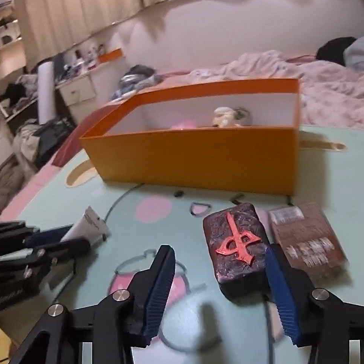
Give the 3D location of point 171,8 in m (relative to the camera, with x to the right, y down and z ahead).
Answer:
(-0.124, -1.158, 1.227)

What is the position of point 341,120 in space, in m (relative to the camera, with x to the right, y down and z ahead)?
(0.445, -0.183, 0.523)

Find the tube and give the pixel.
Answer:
(89, 227)

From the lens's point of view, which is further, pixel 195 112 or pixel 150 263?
pixel 195 112

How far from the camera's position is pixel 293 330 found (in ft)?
0.192

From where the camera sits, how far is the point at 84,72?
1.400m

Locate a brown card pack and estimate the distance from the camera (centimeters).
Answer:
[308,239], 12.0 centimeters

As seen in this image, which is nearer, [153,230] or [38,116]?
[153,230]

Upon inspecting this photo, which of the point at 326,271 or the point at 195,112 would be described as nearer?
the point at 326,271

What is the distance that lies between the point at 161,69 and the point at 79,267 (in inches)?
65.84

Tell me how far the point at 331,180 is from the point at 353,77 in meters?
1.027

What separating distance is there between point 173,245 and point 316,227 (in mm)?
107

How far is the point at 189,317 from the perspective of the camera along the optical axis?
12.7cm

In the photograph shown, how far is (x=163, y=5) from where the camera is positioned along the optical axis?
4.032 feet

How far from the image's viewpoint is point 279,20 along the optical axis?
40.28 inches

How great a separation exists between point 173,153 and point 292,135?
100 millimetres

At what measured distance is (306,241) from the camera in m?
0.120

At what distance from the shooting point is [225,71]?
3.359 feet

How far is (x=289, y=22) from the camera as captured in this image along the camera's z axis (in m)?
1.007

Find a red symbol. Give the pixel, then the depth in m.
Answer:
(236,247), 0.130 m
